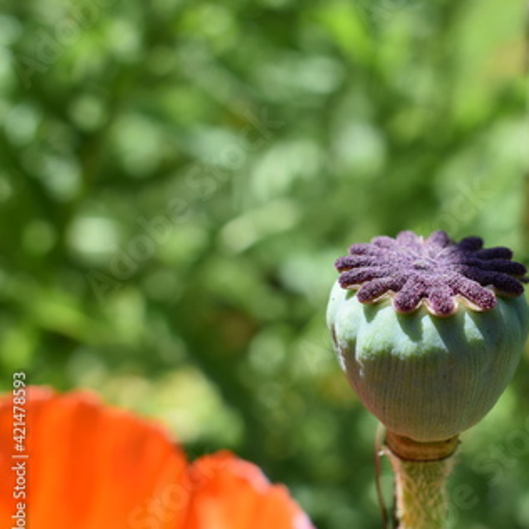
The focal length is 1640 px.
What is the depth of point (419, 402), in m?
0.202
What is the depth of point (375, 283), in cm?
20.6
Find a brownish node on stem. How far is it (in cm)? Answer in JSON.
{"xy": [421, 447], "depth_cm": 20.9}
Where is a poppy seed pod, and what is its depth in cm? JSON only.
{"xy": [429, 330], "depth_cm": 20.3}
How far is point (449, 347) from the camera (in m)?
0.202
